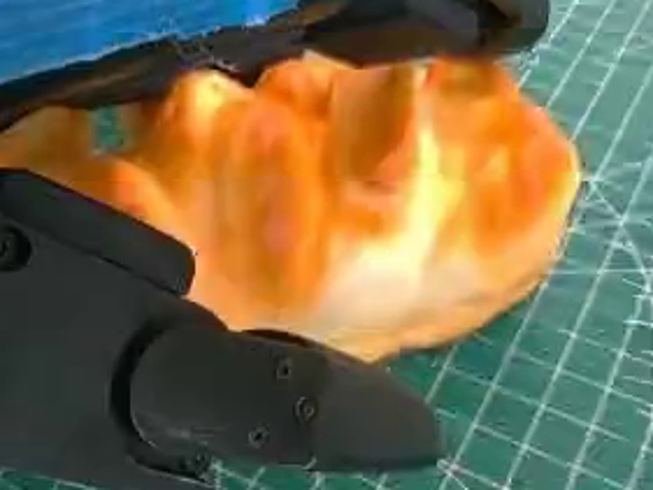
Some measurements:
Query: Which one is closer to the lens, the point at (528, 310) or the point at (8, 440), in this image?
Options: the point at (528, 310) | the point at (8, 440)
Result: the point at (8, 440)
Query: Judging from the image, how far is the point at (8, 440) from the point at (514, 349)?
Options: 0.024 m | 0.051 m | 0.011 m | 0.111 m
Result: 0.111 m
Query: I'd like the distance from the camera to the point at (514, 349).
Options: 0.304 m | 0.173 m
Result: 0.173 m
Query: i need the depth for the point at (298, 261)
Options: 0.036 m | 0.089 m | 0.057 m | 0.141 m
Result: 0.141 m
Query: depth of the point at (558, 279)
Options: 0.114 m | 0.185 m | 0.302 m | 0.493 m
Result: 0.185 m
Query: How far is the point at (558, 279) to the point at (528, 310)?
Options: 0.011 m | 0.022 m
Result: 0.011 m
Query: How distant is the point at (642, 358) from the point at (298, 261)?
Options: 0.049 m | 0.111 m | 0.074 m
Result: 0.074 m
